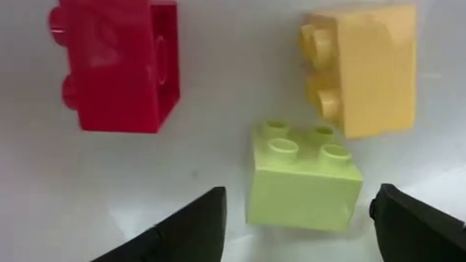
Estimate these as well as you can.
How big is the gap between the gripper tips and the pale green block located at (308, 180)?
Answer:
1.6 centimetres
From the wrist camera view, how far is the pink-red block located at (114, 31) from the fingertips?
Answer:
7.4 centimetres
sideways offset the yellow block located at (358, 39) vs gripper
Answer:
right: 1.1 centimetres
Looking through the gripper camera, what's the vertical distance between the gripper's aim line and the yellow block located at (358, 39)?
Answer:
up: 5.3 centimetres
